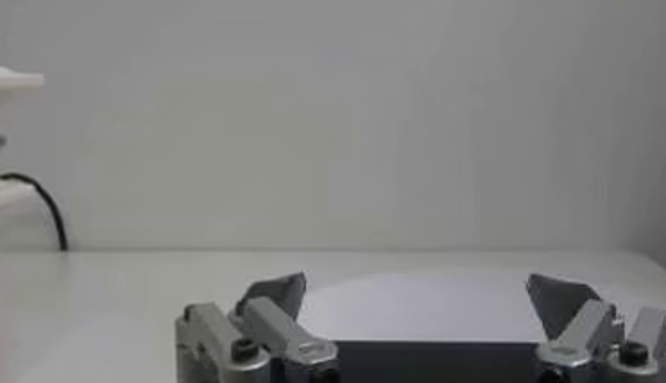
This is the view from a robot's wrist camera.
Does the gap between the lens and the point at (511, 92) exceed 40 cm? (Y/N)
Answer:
Y
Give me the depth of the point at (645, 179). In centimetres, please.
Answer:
approx. 64.4 cm
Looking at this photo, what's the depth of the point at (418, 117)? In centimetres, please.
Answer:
approx. 63.8 cm
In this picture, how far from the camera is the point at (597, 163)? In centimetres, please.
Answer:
approx. 64.2 cm
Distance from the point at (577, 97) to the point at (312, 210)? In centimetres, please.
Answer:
approx. 32.3 cm
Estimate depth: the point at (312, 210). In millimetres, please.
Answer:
approx. 666 mm
